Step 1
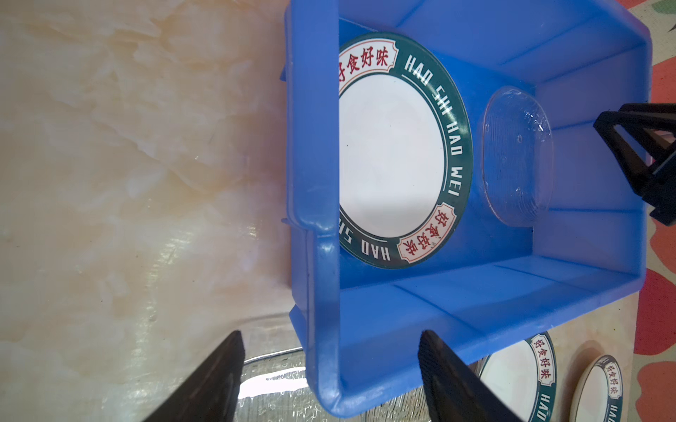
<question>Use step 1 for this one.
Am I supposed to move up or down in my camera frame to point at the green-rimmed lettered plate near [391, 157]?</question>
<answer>Up.</answer>
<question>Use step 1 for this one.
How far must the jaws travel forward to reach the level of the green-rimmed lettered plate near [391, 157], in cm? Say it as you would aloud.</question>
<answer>Fourteen centimetres.</answer>
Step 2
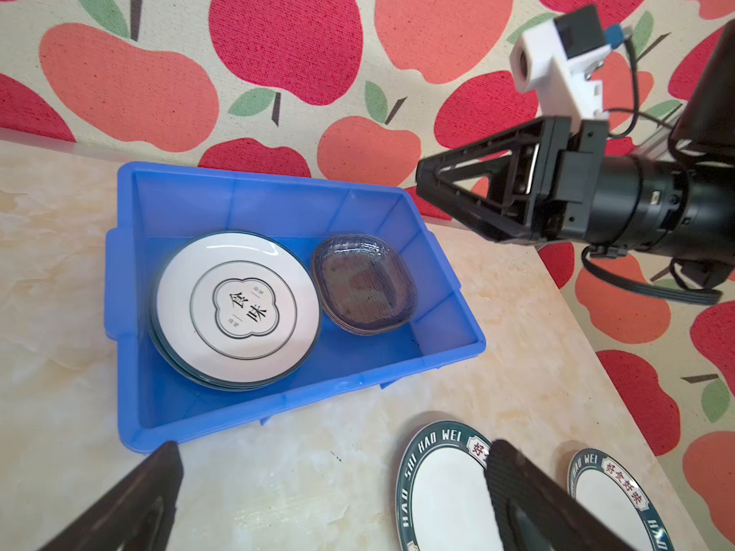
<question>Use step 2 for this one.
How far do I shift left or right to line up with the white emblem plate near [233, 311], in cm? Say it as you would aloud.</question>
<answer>Left eleven centimetres.</answer>
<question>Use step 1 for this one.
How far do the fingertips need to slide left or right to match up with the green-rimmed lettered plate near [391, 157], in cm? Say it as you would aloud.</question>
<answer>Right five centimetres.</answer>
